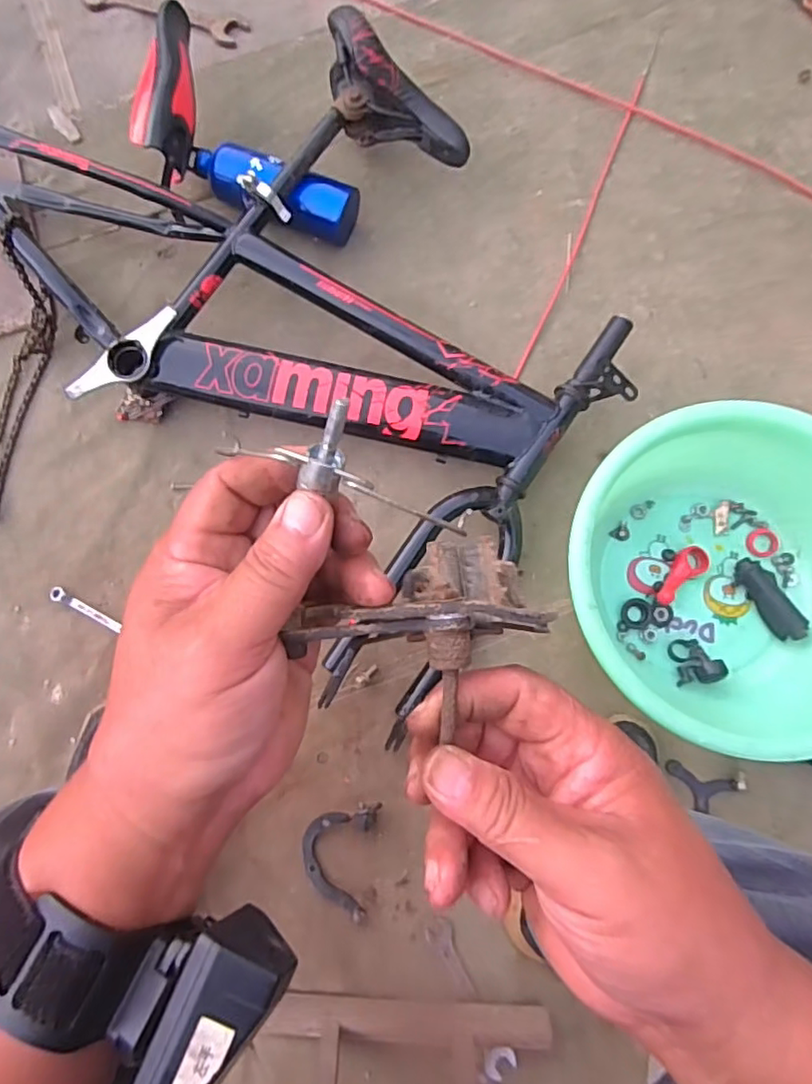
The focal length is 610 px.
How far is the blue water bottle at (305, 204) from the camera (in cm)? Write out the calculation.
Edges: (193, 158), (357, 221)
Real span ≈ 22.6 cm
Span in pixels = sqrt((357 - 193)^2 + (221 - 158)^2) = 176 px
Depth = focal length * real span / span in pixels = 610 * 22.6 / 176 = 78.3 cm
